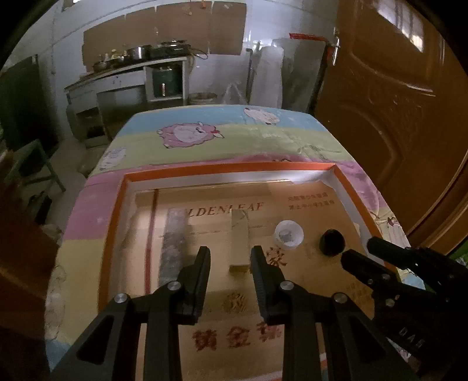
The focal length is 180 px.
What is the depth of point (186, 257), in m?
0.163
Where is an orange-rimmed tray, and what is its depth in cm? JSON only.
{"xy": [228, 167], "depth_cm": 21.7}
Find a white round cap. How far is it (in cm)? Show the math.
Pixel: (288, 234)
Edges: (288, 219), (288, 250)
Apparent size = 250 - 219 = 31 px
Physical size ≈ 3.2 cm
Distance = focal length × physical size / apparent size = 180 × 3.2 / 31 = 18.6 cm
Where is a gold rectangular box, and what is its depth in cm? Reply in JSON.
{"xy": [240, 239], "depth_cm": 16.1}
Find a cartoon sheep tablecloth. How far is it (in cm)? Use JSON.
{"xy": [234, 141], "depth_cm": 31.4}
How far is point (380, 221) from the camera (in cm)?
21.8
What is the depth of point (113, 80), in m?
0.964
